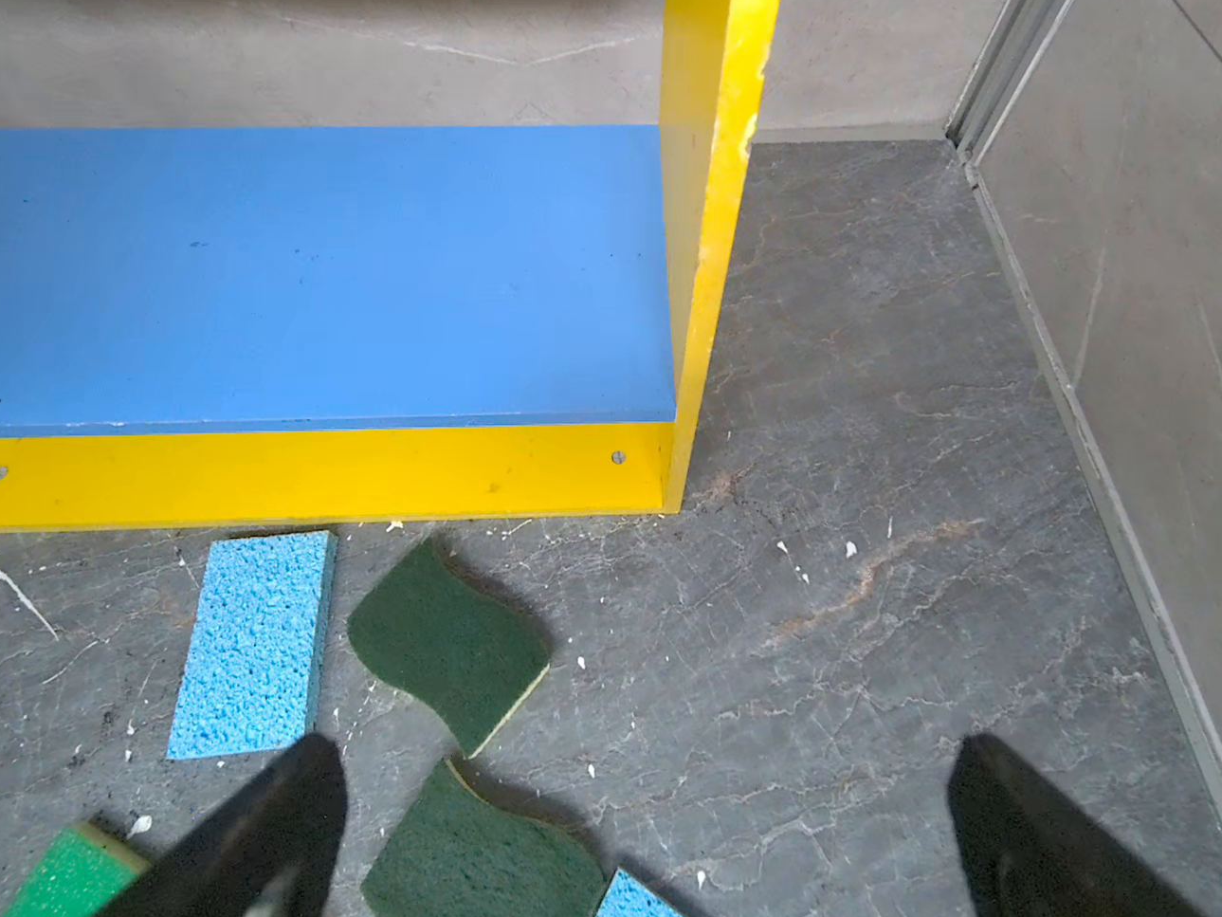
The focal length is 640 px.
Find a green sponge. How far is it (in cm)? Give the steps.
Position in the image: (435, 639)
Edge pixels: (379, 583), (517, 706)
Apparent span = √((517 − 379)² + (706 − 583)²) = 185 px
Real span ≈ 11.2 cm
Depth = focal length × real span / apparent span = 640 × 11.2 / 185 = 38.7 cm
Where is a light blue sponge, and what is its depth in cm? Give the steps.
Position in the image: (245, 706)
Edge pixels: (191, 637), (321, 654)
Apparent span = √((321 − 191)² + (654 − 637)²) = 131 px
Real span ≈ 8.2 cm
Depth = focal length × real span / apparent span = 640 × 8.2 / 131 = 40.1 cm
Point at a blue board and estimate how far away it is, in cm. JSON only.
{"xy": [189, 280], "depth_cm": 35.5}
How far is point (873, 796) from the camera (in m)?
0.373
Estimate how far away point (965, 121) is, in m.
0.646
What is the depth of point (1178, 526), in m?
0.459
